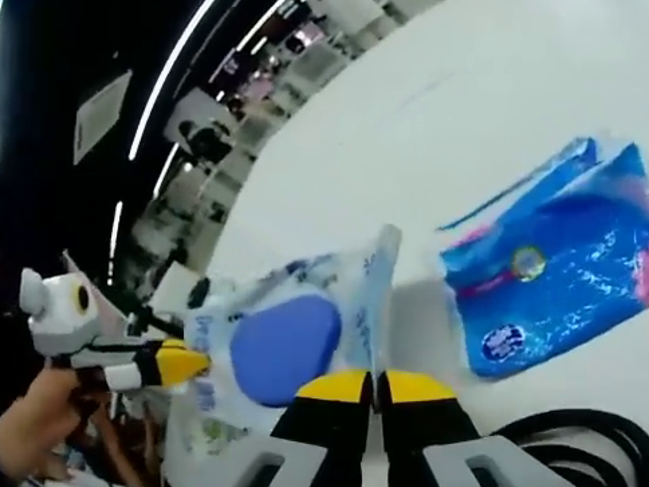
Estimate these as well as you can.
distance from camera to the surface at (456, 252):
131 millimeters.
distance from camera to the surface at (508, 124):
186 millimeters.
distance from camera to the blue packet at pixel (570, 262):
100 millimeters.
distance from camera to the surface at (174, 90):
3944 millimeters.
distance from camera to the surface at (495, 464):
42 millimeters.
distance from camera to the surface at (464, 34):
338 millimeters.
